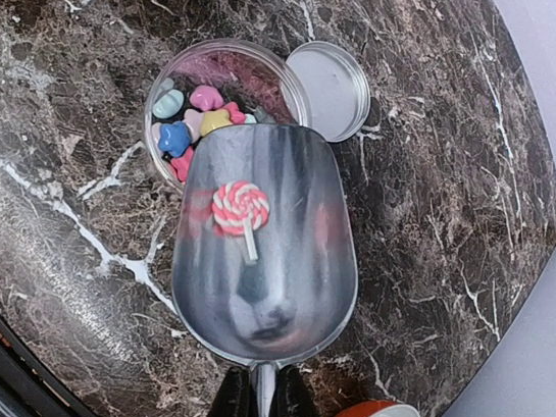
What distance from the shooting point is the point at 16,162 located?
19.6 centimetres

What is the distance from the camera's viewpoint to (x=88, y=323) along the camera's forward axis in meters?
0.222

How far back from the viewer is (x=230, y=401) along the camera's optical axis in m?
0.073

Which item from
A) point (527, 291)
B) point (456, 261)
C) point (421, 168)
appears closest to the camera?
point (421, 168)

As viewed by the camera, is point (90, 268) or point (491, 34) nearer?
point (90, 268)

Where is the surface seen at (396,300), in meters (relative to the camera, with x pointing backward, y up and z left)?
(-0.335, -0.094, -0.121)

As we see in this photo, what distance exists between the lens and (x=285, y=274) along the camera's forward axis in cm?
9.9

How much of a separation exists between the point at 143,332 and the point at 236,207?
0.187m

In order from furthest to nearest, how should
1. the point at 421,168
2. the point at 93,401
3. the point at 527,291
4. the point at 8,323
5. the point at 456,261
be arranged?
1. the point at 527,291
2. the point at 456,261
3. the point at 421,168
4. the point at 93,401
5. the point at 8,323

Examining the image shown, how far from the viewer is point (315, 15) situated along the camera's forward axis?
282 millimetres

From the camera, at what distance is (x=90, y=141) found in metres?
0.217

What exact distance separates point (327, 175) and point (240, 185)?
0.029 metres

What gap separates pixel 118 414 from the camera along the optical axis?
0.761ft

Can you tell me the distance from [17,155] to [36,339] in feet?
0.448

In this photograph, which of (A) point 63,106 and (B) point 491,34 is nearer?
(A) point 63,106

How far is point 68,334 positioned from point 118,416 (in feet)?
0.273

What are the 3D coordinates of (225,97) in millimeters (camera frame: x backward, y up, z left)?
(-253, 84, 39)

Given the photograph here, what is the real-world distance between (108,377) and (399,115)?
13.78 inches

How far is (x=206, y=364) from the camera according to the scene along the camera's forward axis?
0.261 metres

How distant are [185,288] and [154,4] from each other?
0.765 ft

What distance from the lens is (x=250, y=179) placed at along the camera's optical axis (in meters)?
0.109

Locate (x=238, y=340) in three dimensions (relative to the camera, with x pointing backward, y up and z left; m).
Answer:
(-0.090, -0.036, 0.011)

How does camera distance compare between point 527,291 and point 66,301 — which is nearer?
point 66,301
